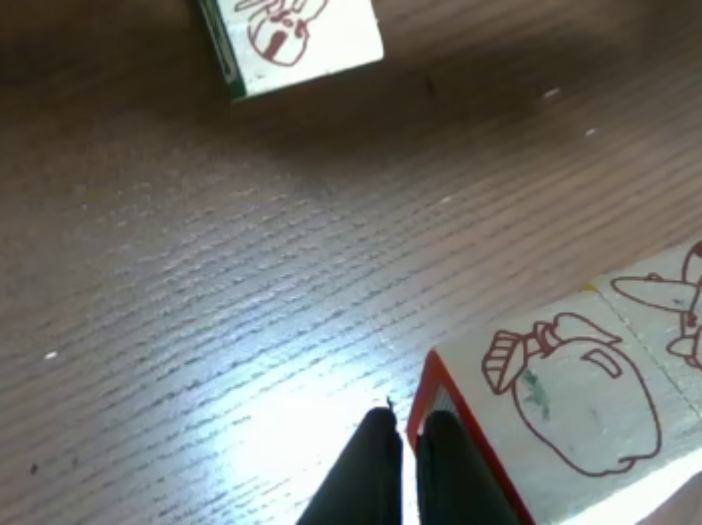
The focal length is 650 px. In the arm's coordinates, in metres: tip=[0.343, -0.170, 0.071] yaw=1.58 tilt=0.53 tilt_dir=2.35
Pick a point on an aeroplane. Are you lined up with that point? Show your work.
Aeroplane: pixel (698, 311)
Where the gripper would land: (288, 315)
Error right in the image ≈ 0.046 m
Error up in the image ≈ 0.018 m
Image right, in the arm's axes = (cos(yaw), sin(yaw)) = (cos(1.58), sin(1.58)) = (-0.009, 1.000)
Image up, in the arm's axes = (-sin(yaw), cos(yaw)) = (-1.000, -0.009)
Move = error right · image right + error up · image up = 0.046 · (-0.009, 1.000) + 0.018 · (-1.000, -0.009) = (-0.018, 0.046) m
New position = tip + move = (0.343, -0.170) + (-0.018, 0.046) = (0.325, -0.124) m
Length of the move = √((-0.018)² + 0.046²) = 0.049 m
Lined up (within 0.02 m)? 0.049 ≥ 0.02, so no
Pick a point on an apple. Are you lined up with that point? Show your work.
Apple: pixel (580, 403)
Where the gripper would land: (288, 315)
Error right in the image ≈ 0.020 m
Error up in the image ≈ 0.009 m (measured in the arm's xy plane; from this camera angle, the point appears below the landing spot)
Image right, in the arm's axes = (cos(yaw), sin(yaw)) = (cos(1.58), sin(1.58)) = (-0.009, 1.000)
Image up, in the arm's axes = (-sin(yaw), cos(yaw)) = (-1.000, -0.009)
Move = error right · image right + error up · image up = 0.020 · (-0.009, 1.000) + 0.009 · (-1.000, -0.009) = (-0.009, 0.020) m
New position = tip + move = (0.343, -0.170) + (-0.009, 0.020) = (0.334, -0.150) m
Length of the move = √((-0.009)² + 0.020²) = 0.022 m
Lined up (within 0.02 m)? 0.022 ≥ 0.02, so no
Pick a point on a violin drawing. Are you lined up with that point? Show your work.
Violin drawing: pixel (291, 7)
Where the gripper would land: (288, 315)
Error right in the image ≈ -0.005 m
Error up in the image ≈ 0.071 m
Image right, in the arm's axes = (cos(yaw), sin(yaw)) = (cos(1.58), sin(1.58)) = (-0.009, 1.000)
Image up, in the arm's axes = (-sin(yaw), cos(yaw)) = (-1.000, -0.009)
Move = error right · image right + error up · image up = -0.005 · (-0.009, 1.000) + 0.071 · (-1.000, -0.009) = (-0.071, -0.006) m
New position = tip + move = (0.343, -0.170) + (-0.071, -0.006) = (0.272, -0.176) m
Length of the move = √((-0.071)² + (-0.006)²) = 0.071 m
Lined up (within 0.02 m)? 0.071 ≥ 0.02, so no
